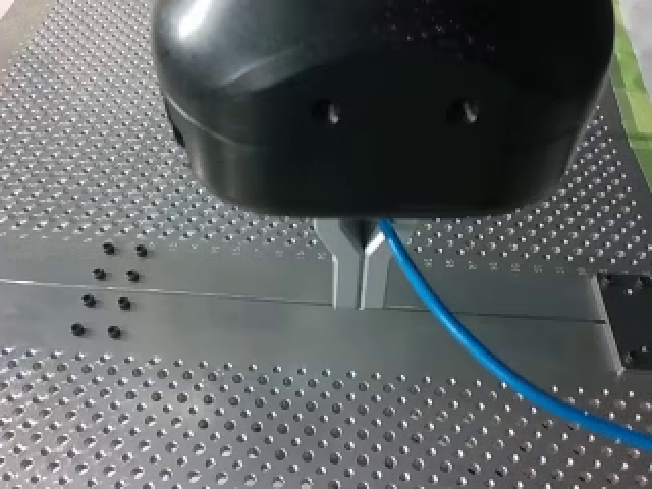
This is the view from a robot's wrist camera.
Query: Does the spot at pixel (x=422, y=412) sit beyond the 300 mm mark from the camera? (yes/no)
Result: yes
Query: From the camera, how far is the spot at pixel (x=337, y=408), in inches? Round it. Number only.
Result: 19
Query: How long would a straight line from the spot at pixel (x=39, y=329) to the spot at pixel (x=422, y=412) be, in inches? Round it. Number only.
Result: 13
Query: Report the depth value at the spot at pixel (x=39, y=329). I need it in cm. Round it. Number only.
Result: 51
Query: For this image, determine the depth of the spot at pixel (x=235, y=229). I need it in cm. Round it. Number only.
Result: 60
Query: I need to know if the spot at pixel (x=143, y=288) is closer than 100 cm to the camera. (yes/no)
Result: yes
